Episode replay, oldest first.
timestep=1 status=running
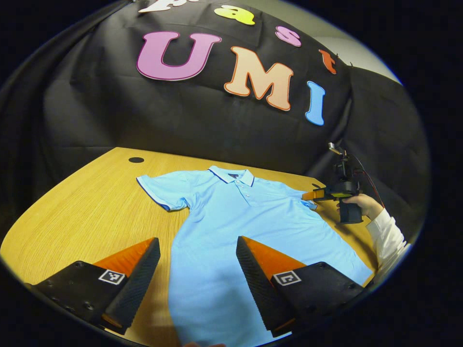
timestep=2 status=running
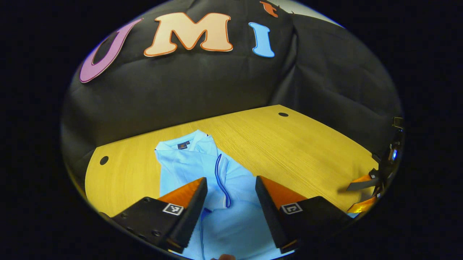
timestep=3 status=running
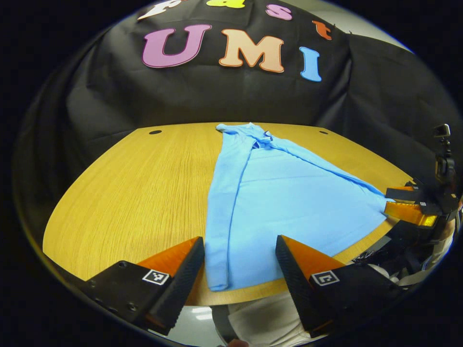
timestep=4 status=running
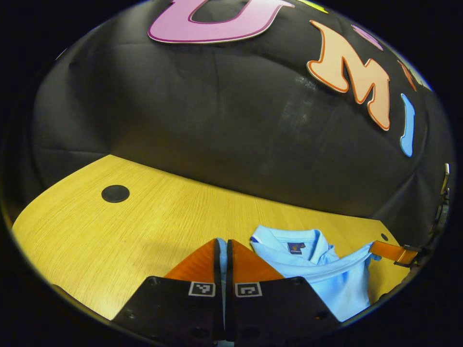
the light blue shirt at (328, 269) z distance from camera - 15.5 centimeters
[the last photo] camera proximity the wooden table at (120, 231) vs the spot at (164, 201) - the wooden table at (120, 231)
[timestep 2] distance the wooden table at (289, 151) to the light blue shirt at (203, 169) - 23.3 centimeters
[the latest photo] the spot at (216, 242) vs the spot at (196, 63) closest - the spot at (216, 242)
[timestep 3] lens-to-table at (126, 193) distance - 23.1 centimeters
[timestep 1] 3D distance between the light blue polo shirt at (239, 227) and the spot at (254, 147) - 46.9 centimeters
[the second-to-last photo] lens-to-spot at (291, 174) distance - 28.7 centimeters
